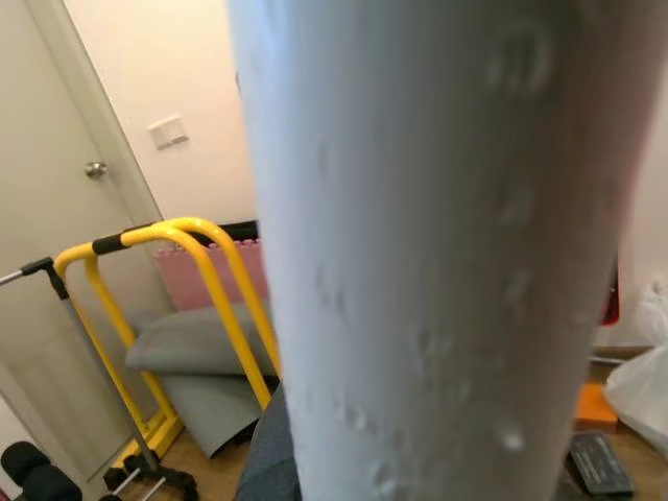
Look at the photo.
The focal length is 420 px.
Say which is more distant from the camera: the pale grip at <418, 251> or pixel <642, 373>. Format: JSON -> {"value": "pixel <642, 373>"}
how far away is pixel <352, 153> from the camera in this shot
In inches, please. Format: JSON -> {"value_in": 2.4}
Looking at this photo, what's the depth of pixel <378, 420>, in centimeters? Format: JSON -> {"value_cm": 5.2}
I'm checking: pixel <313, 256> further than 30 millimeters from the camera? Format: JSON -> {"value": true}
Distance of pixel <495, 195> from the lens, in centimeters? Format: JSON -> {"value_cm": 6.0}
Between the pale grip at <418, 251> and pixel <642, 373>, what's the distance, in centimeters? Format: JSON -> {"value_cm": 116.4}
